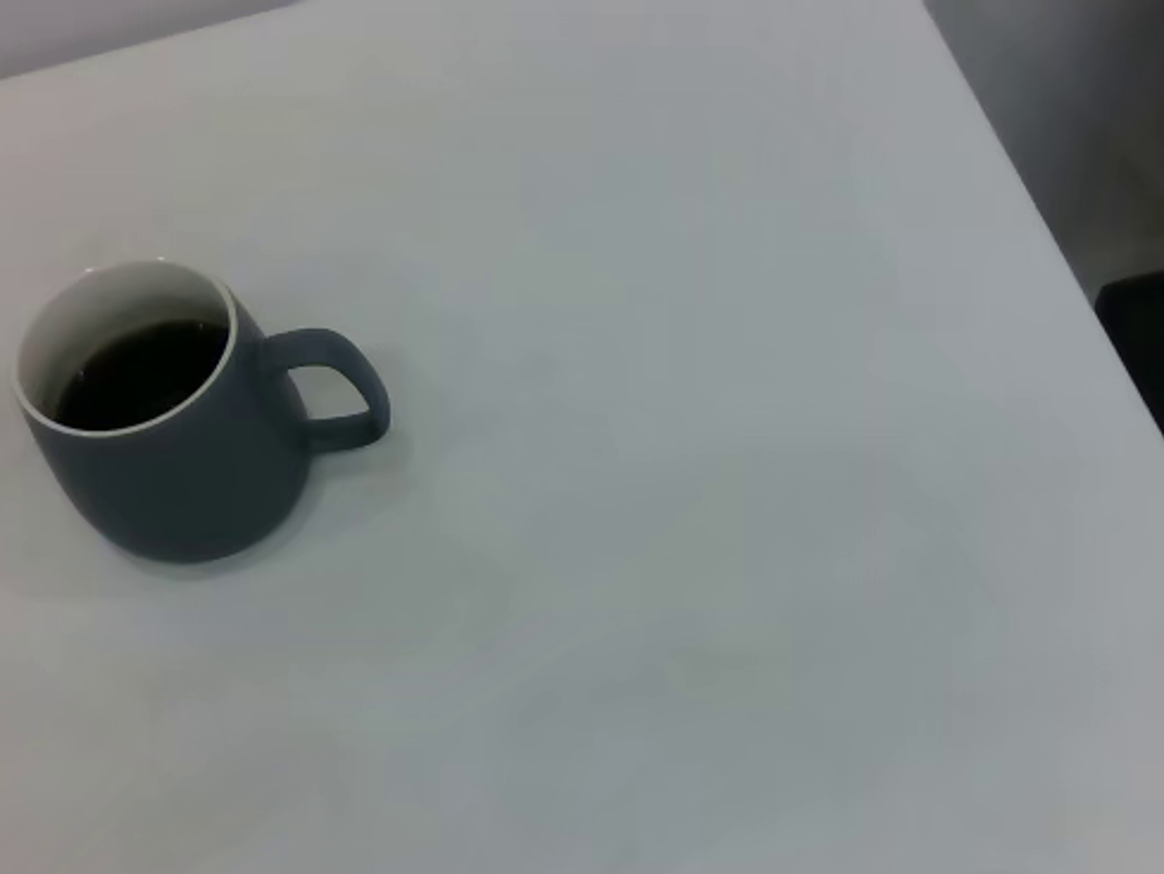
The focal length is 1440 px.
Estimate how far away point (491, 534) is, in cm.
55.9
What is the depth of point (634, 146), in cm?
65.5
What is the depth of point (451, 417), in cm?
58.8
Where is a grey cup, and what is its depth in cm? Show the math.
Position in the image: (189, 465)
Endpoints: (85, 276), (291, 514)
Size in the image = sqrt((291 - 85)**2 + (514 - 276)**2) = 315 px
True size ~ 11.4 cm
Depth = focal length * true size / size in the image = 1440 * 11.4 / 315 = 52.1 cm
